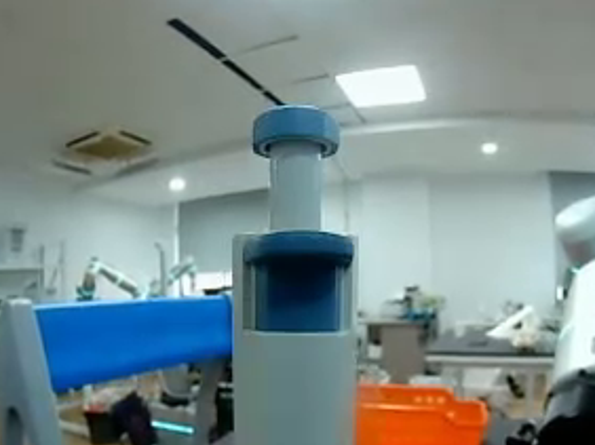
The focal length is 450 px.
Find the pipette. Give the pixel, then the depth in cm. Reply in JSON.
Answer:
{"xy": [294, 418], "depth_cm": 7.8}

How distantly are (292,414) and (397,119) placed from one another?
4238 mm

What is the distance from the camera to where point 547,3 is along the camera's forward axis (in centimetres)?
209.1

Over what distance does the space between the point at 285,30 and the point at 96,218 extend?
3.928m

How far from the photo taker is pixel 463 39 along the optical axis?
2.654 metres

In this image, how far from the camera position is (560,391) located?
26.2 cm

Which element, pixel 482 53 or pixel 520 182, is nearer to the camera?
pixel 482 53

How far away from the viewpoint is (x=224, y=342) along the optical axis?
0.474 m

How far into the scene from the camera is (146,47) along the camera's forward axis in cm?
265.2

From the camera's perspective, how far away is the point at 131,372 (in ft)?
1.132

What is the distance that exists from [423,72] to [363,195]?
8.691 ft

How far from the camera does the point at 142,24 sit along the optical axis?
2392 mm

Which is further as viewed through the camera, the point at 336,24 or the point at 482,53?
the point at 482,53

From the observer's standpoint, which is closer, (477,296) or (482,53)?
(482,53)

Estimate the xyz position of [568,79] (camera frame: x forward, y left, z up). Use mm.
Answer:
(2923, -2054, 1248)

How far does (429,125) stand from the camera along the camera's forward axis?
13.094 ft

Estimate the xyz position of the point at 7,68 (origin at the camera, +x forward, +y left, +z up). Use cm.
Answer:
(247.6, 190.9, 118.3)

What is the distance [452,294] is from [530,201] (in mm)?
1558
